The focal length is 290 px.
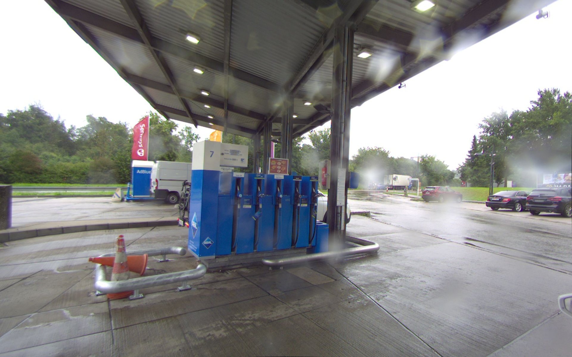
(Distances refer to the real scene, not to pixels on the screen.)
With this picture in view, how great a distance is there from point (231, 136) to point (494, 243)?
46.6 meters

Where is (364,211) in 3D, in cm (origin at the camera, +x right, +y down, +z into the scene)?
(361, 139, 1384)

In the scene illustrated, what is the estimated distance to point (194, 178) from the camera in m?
4.67

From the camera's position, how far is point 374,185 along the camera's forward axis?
6983cm

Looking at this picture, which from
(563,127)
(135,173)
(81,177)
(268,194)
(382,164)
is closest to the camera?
(268,194)

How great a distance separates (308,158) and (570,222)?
48586mm

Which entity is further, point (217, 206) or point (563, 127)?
point (563, 127)

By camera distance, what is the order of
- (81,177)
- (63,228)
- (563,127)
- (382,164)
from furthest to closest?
(382,164) > (563,127) > (81,177) > (63,228)

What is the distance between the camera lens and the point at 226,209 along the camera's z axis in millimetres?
4831

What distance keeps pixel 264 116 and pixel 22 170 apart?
33384mm

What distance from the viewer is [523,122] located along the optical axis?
4246 cm

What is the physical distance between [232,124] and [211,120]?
5.33 ft

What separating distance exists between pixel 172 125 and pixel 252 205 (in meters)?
43.9

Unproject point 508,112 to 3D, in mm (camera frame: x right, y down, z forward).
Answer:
(36676, -10993, 48854)

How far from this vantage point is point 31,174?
113 feet

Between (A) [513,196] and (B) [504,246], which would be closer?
(B) [504,246]

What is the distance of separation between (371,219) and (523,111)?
148 feet

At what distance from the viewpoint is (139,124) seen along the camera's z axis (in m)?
26.2

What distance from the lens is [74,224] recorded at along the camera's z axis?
782cm

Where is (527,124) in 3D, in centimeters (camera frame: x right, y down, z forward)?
(3539, -795, 4343)

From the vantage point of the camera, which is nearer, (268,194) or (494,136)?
(268,194)

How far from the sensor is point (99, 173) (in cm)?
3743

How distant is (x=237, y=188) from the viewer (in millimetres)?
4809
